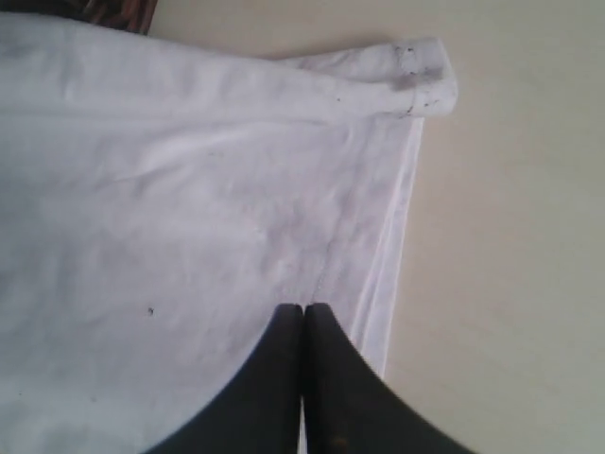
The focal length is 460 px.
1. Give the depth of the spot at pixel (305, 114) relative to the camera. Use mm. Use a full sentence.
The range from the camera to the spot at pixel (305, 114) is 230 millimeters.
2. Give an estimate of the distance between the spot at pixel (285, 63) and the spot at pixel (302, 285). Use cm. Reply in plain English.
Straight-line distance, the spot at pixel (285, 63) to the spot at pixel (302, 285): 11.2 centimeters.
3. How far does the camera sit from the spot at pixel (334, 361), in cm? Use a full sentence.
The spot at pixel (334, 361) sits 8.7 centimeters from the camera.
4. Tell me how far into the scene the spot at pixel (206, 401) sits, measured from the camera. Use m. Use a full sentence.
The range from the camera to the spot at pixel (206, 401) is 0.199 meters.
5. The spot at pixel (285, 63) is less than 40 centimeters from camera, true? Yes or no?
Yes
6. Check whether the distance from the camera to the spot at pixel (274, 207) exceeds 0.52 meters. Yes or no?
No
